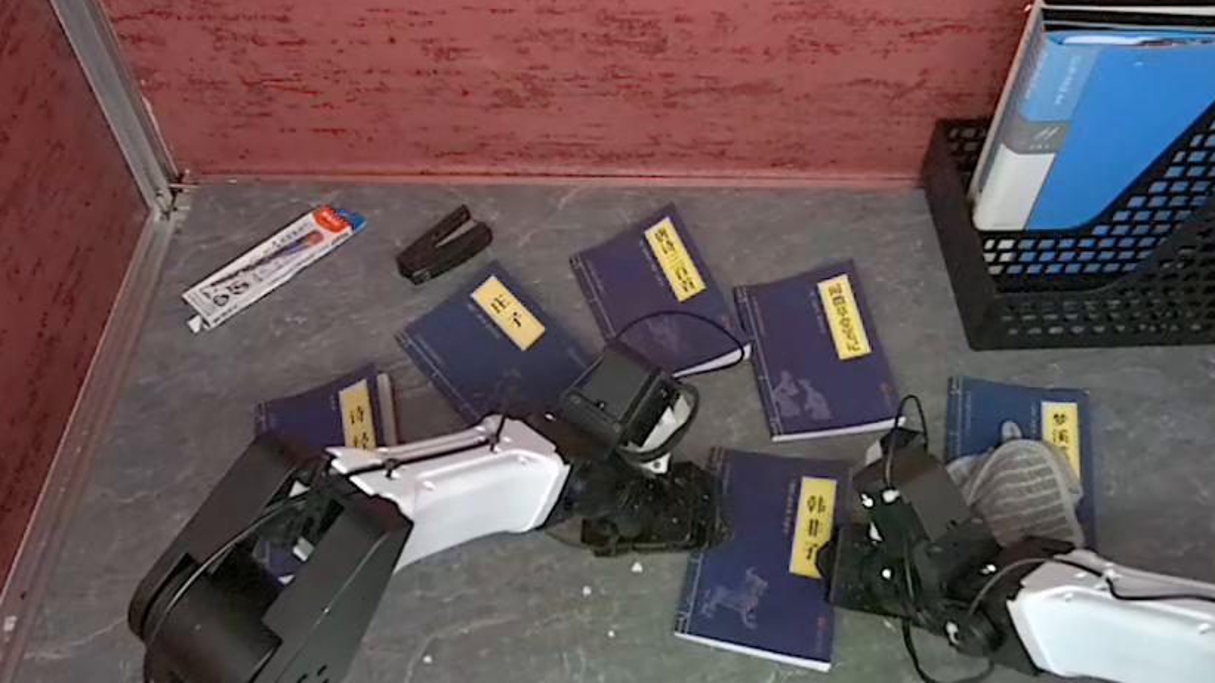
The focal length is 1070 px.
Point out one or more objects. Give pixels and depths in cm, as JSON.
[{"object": "dark folders behind blue", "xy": [1064, 14], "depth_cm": 94.8}, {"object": "white red pen package", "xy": [312, 232], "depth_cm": 116.6}, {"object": "black mesh file holder", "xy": [1104, 265], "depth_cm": 112.1}, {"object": "black stapler", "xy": [463, 234], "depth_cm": 116.0}, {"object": "blue folder", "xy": [1079, 117], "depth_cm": 95.8}]
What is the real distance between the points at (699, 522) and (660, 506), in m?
0.035
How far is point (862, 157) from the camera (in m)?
1.231
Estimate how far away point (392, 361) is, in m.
1.082
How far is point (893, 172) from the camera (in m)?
1.257
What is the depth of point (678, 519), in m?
0.834
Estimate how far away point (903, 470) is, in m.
0.734
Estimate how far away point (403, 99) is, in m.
1.177
